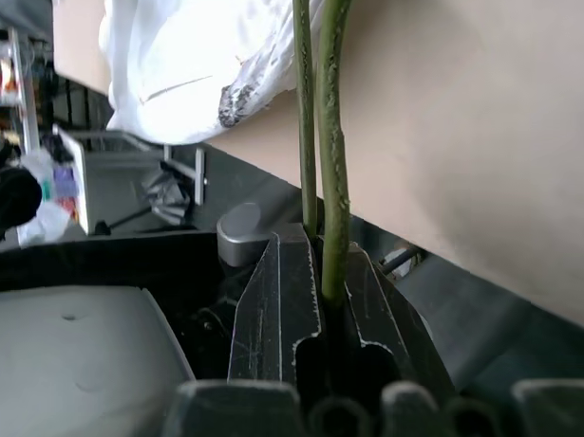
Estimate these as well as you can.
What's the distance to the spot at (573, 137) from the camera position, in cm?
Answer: 9.4cm
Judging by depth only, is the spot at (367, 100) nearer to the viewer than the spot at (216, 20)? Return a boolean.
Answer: True
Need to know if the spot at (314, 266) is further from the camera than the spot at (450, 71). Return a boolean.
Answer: False
